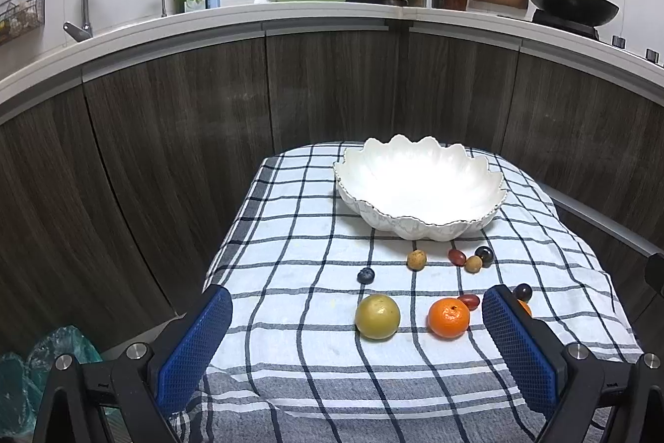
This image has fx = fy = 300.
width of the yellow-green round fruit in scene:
1.9 inches
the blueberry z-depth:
14.5 inches
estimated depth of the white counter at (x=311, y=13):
23.6 inches
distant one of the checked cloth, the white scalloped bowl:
The white scalloped bowl
